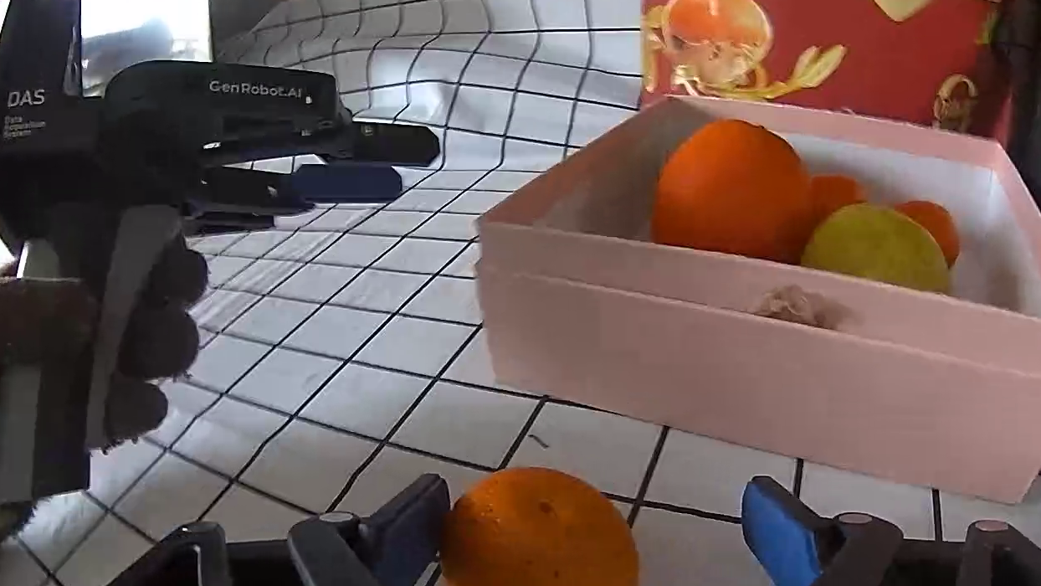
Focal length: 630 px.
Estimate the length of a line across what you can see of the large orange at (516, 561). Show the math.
Physical span ≈ 4.0 cm
Edges: (441, 561), (638, 561)
Apparent span = 638 - 441 = 197 px
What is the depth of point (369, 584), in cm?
7.3
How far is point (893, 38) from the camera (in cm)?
28.4
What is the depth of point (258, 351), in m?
0.273
